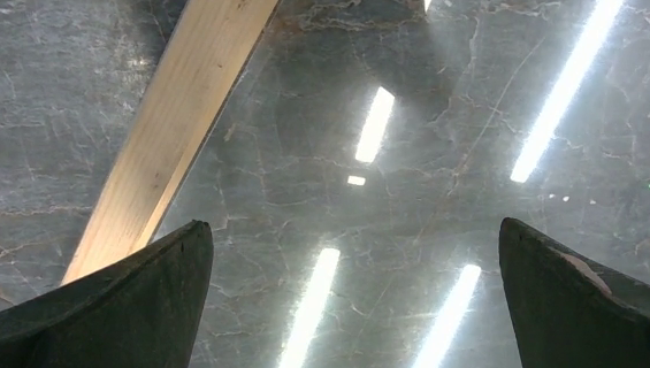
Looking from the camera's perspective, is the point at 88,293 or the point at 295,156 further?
the point at 295,156

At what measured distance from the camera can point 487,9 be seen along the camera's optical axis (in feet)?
0.482

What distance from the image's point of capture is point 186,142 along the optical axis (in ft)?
0.457

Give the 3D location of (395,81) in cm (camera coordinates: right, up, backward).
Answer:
(2.3, 3.3, -15.8)

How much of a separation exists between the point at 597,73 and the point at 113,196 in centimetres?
16.1

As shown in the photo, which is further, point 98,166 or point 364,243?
point 364,243

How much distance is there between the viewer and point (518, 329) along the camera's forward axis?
12.7cm

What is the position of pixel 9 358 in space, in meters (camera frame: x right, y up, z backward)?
(-0.040, -0.022, -0.067)

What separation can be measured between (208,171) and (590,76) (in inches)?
5.32

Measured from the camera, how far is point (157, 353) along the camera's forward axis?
0.112m

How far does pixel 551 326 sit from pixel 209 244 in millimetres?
95

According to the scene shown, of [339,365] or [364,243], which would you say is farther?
[339,365]

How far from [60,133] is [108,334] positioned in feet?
0.287

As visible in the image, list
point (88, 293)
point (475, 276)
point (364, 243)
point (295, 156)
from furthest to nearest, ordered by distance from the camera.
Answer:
point (475, 276), point (364, 243), point (295, 156), point (88, 293)

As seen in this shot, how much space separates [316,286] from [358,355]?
2.18 inches

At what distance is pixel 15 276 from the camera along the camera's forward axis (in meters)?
0.188

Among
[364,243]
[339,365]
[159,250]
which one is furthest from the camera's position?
[339,365]

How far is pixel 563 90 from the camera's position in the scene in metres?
0.167

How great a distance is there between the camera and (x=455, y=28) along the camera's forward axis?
0.149 meters

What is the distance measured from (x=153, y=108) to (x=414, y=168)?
0.092 meters

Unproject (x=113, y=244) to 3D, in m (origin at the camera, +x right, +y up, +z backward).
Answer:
(-0.065, -0.019, -0.158)

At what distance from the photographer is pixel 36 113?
0.152m

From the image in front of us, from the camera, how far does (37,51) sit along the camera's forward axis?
14.1 cm
